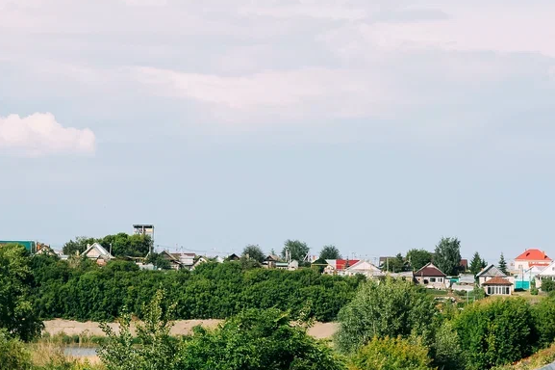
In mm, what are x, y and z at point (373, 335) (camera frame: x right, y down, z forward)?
(4067, 6375, 45818)

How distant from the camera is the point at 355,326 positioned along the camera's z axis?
160 feet

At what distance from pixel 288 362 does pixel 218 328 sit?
77.2 inches

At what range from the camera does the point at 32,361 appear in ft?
188

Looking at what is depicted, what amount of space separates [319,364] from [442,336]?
22.7 m

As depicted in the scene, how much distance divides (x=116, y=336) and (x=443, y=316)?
37.4m

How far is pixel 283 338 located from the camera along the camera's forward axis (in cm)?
2675

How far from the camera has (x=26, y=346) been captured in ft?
218

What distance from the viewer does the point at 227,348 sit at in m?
25.0

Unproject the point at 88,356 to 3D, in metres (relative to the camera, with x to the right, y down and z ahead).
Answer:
(-11.28, 10.19, 64.92)

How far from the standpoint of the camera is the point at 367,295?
49003 millimetres

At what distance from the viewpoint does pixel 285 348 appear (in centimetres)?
2645

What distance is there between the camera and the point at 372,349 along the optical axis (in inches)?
1522

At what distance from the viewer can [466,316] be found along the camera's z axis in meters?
63.0

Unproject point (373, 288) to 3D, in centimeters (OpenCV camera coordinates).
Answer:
(438, 472, 4945)
